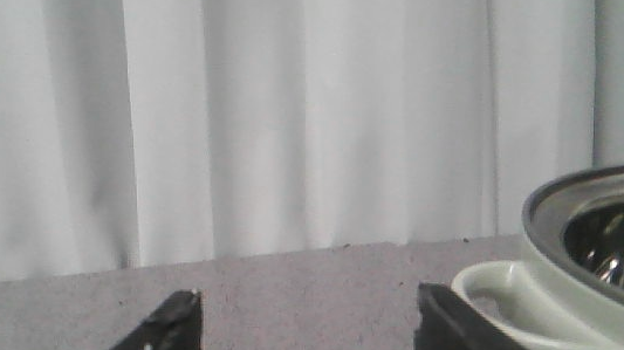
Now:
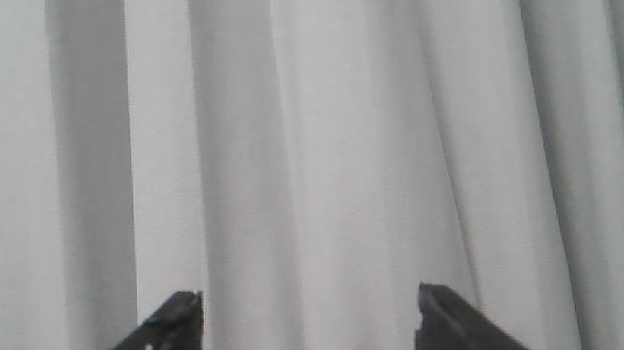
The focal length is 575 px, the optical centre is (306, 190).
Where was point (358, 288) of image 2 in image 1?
[367, 76]
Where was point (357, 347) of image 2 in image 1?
[360, 138]
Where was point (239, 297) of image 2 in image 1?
[238, 79]
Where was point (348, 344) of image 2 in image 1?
[351, 135]
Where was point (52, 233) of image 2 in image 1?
out of view
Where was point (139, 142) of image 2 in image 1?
out of view
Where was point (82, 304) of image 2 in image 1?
[69, 73]
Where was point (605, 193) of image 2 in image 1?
out of view
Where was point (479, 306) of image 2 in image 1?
[493, 104]
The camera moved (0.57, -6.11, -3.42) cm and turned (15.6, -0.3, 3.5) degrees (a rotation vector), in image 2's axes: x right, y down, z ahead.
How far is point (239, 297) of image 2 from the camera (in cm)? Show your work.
Same point in image 1: (238, 79)
Lens distortion: small
Corrected for the turn = (238, 79) rotated by (-15.6, 0.3, -3.5) degrees = (240, 241)
Parallax in y = 241 - 297 = -56 px
Pixels from centre = 241 - 190 = 51 px
Depth = (focal length * move down - pixels from centre * move ahead) / parallax = (575 * (-6.11) - 51 * (-3.42)) / (-56) = (-3513.25 - (-174.42)) / (-56) = -3338.83 / (-56) = 59.6 cm
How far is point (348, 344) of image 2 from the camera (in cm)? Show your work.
Same point in image 1: (351, 135)
Lens distortion: small
Corrected for the turn = (351, 135) rotated by (-15.6, 0.3, -3.5) degrees = (356, 290)
Parallax in y = 290 - 344 = -54 px
Pixels from centre = 290 - 190 = 100 px
Depth = (focal length * move down - pixels from centre * move ahead) / parallax = (575 * (-6.11) - 100 * (-3.42)) / (-54) = (-3513.25 - (-342)) / (-54) = -3171.25 / (-54) = 58.7 cm
